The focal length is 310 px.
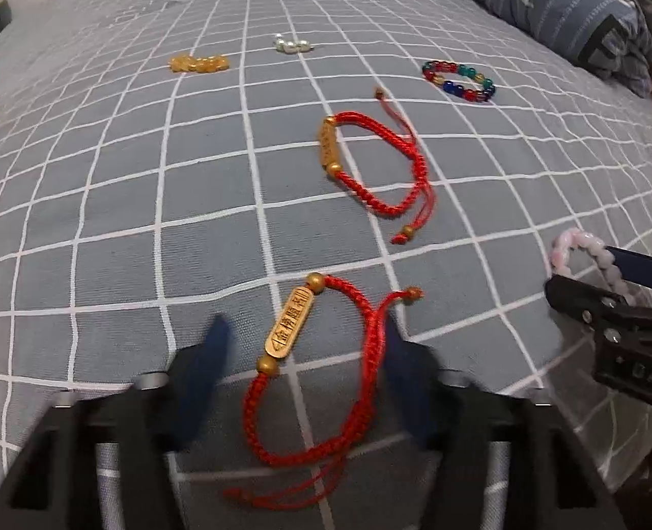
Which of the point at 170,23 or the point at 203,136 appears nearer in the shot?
the point at 203,136

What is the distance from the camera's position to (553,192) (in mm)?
168

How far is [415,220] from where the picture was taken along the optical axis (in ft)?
0.465

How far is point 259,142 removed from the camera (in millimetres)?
158

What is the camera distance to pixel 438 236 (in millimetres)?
141

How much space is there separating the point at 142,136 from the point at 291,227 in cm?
11.9

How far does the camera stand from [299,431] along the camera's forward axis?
9.7 cm

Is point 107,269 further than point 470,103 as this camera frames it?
No

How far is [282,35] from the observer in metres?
0.243

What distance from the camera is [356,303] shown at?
0.121 metres

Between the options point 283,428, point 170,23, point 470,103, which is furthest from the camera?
point 170,23

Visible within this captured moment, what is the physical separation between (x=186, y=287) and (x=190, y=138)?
3.71 inches

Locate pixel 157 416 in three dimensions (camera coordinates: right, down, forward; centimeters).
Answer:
(-4.1, 3.9, 6.3)

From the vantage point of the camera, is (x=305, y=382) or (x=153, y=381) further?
(x=305, y=382)

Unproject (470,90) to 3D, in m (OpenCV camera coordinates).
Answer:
(0.119, -0.136, 0.203)

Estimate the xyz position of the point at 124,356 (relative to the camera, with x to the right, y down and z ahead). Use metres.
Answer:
(-0.078, 0.038, 0.101)

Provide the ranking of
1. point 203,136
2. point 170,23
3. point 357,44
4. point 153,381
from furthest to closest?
point 170,23, point 357,44, point 203,136, point 153,381

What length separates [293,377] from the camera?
10.7 cm

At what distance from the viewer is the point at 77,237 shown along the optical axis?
0.405 feet

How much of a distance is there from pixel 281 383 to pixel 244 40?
0.294 m

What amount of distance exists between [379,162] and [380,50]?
0.522 feet

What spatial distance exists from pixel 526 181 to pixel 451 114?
0.230 feet
